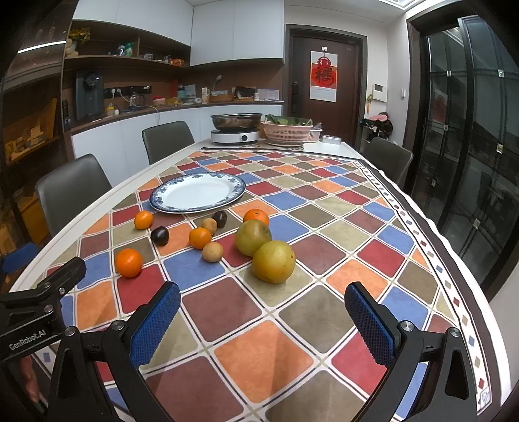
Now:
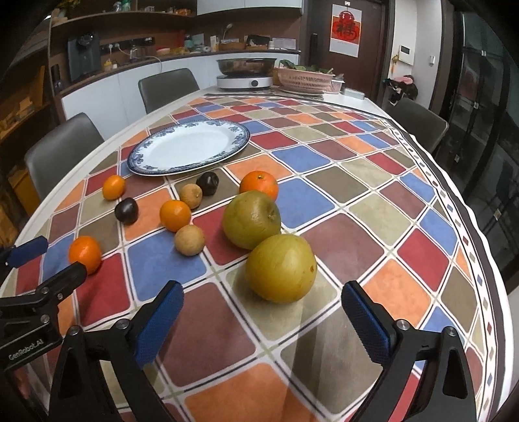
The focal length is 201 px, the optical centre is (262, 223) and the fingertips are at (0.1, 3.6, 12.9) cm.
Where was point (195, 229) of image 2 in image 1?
[217, 244]
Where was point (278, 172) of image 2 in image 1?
[268, 211]
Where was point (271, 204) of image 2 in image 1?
[265, 227]
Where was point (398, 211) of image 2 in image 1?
[359, 230]
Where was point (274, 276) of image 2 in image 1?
[269, 260]
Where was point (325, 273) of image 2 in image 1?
[303, 268]
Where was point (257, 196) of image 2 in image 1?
[257, 221]
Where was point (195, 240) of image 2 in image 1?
[218, 250]
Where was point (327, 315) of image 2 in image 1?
[306, 291]
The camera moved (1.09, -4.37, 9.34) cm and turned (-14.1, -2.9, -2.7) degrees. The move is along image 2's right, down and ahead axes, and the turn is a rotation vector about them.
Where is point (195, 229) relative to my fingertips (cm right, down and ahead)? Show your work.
Same point in image 1: (217, 244)
Lens distortion: small
Without the rotation = (217, 244) rotated by (14.1, 2.9, 2.7) degrees = (228, 192)
Shift in y = 192 - 229 = -37 px
Pixels from centre = 192 - 223 = -31 px
Depth = (focal length · move down - pixels from centre · move ahead) / shift = (201 · (-4.37) - (-31) · 9.34) / (-37) = (-878.37 - (-289.54)) / (-37) = -588.83 / (-37) = 15.9 cm
Right of the camera ≈ -5.5 cm
Down from the camera ≈ 0.5 cm
Offset = (right, down, depth) - fingertips = (-5.5, 0.5, 15.9) - (0.1, 3.6, 12.9) = (-5.6, -3.1, 3.0) cm
Between the fingers? no
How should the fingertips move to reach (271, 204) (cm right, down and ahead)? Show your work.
Same point in image 1: (265, 227)
Lens distortion: small
Without the rotation = (265, 227) rotated by (14.1, 2.9, 2.7) degrees = (276, 177)
Shift in y = 177 - 204 = -27 px
Pixels from centre = 177 - 223 = -46 px
Depth = (focal length · move down - pixels from centre · move ahead) / shift = (201 · (-4.37) - (-46) · 9.34) / (-27) = (-878.37 - (-429.64)) / (-27) = -448.73 / (-27) = 16.6 cm
Right of the camera = (x - centre x) · depth / focal length = (271 - 262) · 16.6 / 201 = 0.7 cm
Down from the camera = (y - centre y) · depth / focal length = (204 - 223) · 16.6 / 201 = -1.6 cm
Offset = (right, down, depth) - fingertips = (0.7, -1.6, 16.6) - (0.1, 3.6, 12.9) = (0.6, -5.2, 3.7) cm
Between the fingers? no
